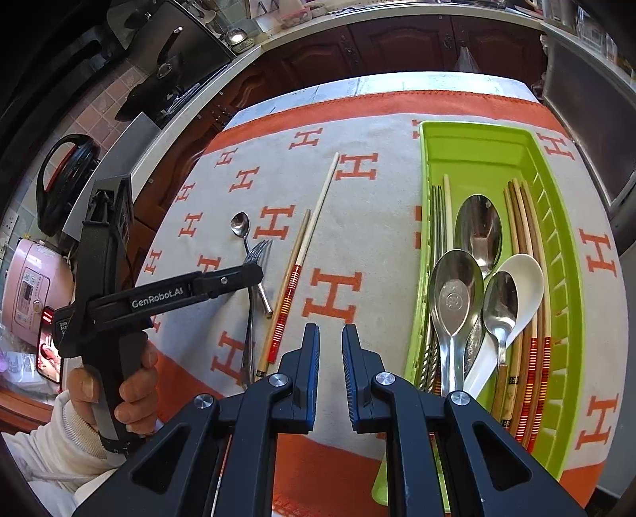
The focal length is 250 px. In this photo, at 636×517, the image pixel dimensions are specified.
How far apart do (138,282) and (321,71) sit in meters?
0.95

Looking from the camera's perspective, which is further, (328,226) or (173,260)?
(173,260)

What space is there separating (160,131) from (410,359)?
0.72m

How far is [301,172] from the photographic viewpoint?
283 mm

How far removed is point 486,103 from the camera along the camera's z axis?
229 mm

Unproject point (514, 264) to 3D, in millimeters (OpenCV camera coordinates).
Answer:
(128, -6, 132)

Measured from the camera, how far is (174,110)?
20.38 inches

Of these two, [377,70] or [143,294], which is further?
[377,70]

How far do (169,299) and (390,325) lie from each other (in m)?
0.15

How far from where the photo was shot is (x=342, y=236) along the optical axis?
223mm

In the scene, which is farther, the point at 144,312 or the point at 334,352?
the point at 334,352

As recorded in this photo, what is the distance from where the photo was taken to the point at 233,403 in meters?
0.07

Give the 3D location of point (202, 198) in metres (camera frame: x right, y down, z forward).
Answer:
(-0.214, -0.127, 0.357)

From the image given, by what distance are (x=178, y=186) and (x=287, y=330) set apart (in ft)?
1.75

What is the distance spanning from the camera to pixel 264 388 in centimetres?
7.3

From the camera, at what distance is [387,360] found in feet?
0.55

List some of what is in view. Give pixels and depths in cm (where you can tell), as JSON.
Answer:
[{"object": "pink cooker", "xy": [28, 290]}, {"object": "fork", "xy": [256, 251], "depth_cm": 25.4}, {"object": "green tray", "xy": [477, 131], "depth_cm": 17.1}, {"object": "black appliance", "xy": [68, 179]}]

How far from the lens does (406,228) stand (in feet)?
0.67
